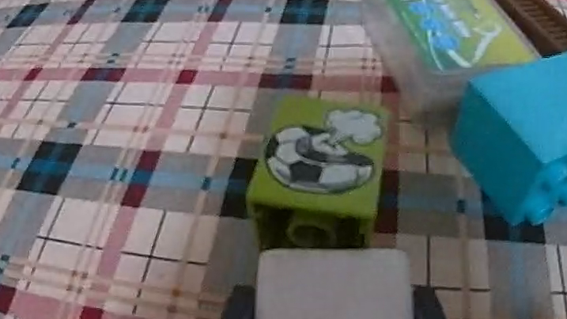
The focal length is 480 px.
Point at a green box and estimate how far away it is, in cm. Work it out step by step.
Pixel: (313, 193)
Edge pixels: (255, 169), (380, 183)
Size in pixels = sqrt((380 - 255)^2 + (183 - 169)^2) = 126 px
True size ≈ 3.1 cm
Depth = focal length * true size / size in pixels = 480 * 3.1 / 126 = 11.8 cm
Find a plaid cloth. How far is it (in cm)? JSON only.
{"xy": [5, 214], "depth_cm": 14.5}
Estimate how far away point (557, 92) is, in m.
0.141
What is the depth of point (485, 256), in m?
0.140
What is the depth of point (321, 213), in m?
0.113
